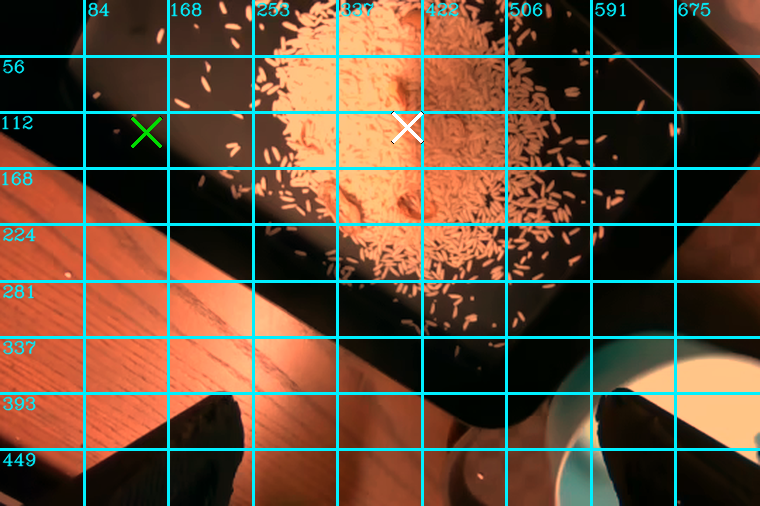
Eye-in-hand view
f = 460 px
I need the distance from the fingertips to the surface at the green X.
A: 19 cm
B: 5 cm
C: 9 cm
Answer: A
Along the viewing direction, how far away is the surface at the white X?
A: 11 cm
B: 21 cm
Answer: B
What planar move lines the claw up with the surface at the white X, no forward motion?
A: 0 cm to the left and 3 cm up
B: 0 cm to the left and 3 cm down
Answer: A
